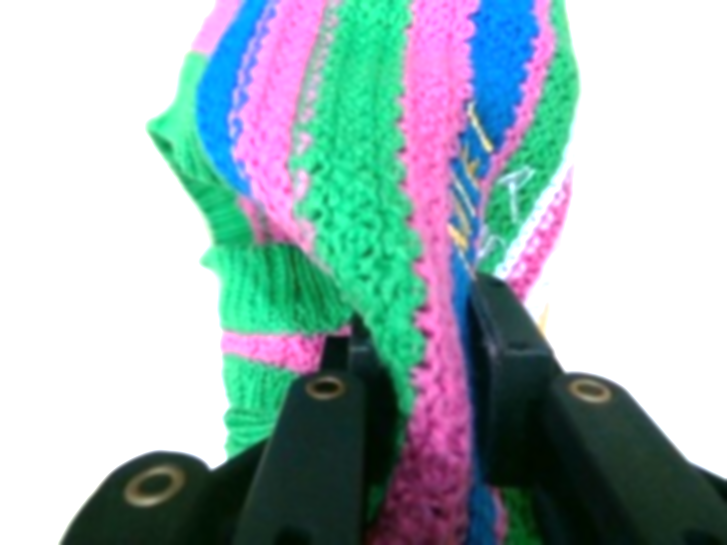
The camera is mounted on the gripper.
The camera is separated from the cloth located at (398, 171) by three inches.
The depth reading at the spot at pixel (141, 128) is seven inches.
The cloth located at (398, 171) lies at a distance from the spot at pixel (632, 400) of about two inches.
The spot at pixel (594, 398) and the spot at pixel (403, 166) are two inches apart.
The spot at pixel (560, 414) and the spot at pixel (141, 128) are seven inches apart.
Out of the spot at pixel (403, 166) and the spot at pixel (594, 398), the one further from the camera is the spot at pixel (403, 166).
